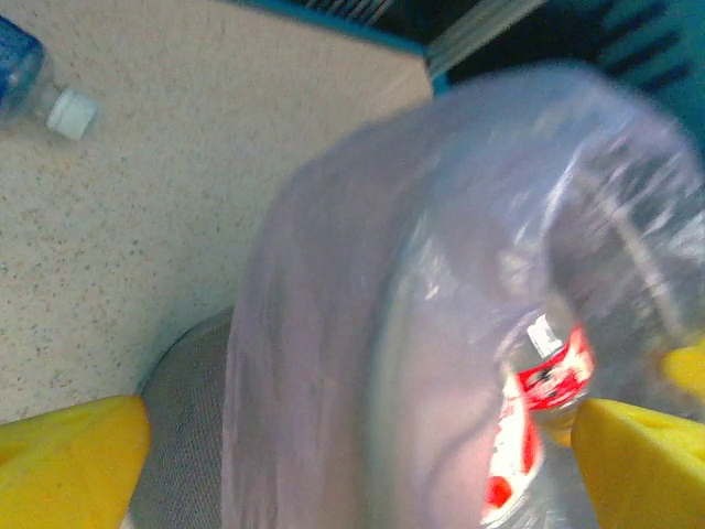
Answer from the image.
I can touch the blue-labelled bottle at (x=30, y=94) with my fingertips by moving 20.9 cm left, 4.7 cm up and 21.6 cm forward.
